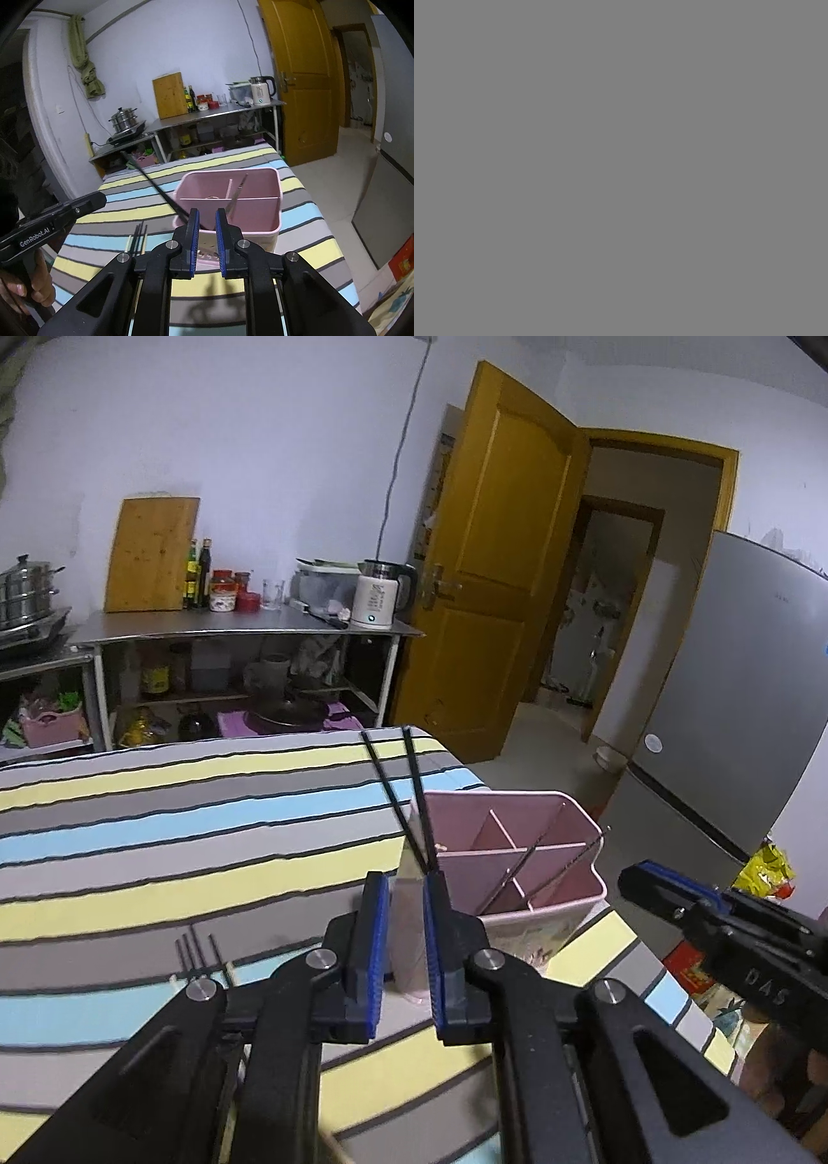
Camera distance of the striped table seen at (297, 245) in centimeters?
About 23.3 cm from the camera.
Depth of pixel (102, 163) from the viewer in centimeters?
About 138.3 cm from the camera.
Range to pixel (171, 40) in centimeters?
115.2 cm from the camera.
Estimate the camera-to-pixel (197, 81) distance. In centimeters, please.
Around 139.9 cm.
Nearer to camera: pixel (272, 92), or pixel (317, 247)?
Pixel (317, 247) is closest.
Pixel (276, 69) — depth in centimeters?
Roughly 106.5 cm.
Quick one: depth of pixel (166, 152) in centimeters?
The depth is 139.4 cm.
